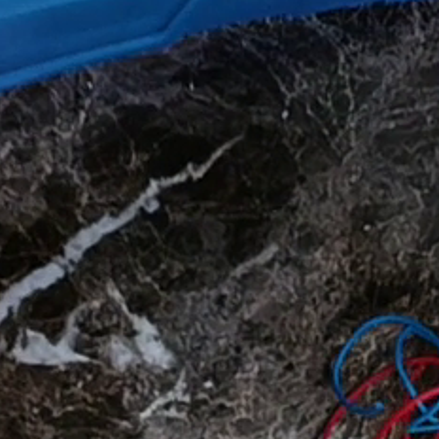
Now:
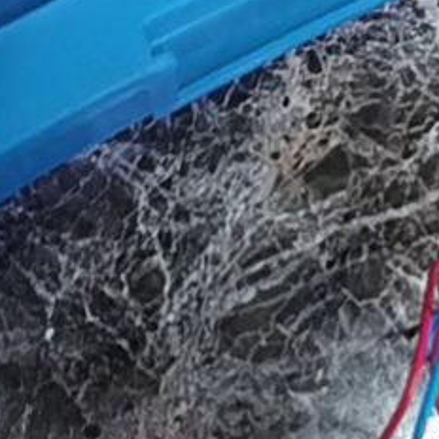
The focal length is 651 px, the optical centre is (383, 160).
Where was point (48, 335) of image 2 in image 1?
[285, 116]
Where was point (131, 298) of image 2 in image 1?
[333, 108]
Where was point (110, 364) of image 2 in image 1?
[318, 141]
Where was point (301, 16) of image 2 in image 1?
out of view
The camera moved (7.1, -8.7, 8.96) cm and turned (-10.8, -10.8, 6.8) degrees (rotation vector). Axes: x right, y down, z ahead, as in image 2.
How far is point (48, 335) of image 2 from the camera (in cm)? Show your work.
Same point in image 1: (285, 116)
Lens distortion: too large to triangulate
Depth: about 11.6 cm
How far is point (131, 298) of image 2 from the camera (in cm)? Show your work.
Same point in image 1: (333, 108)
Lens distortion: too large to triangulate
Depth: about 12.4 cm
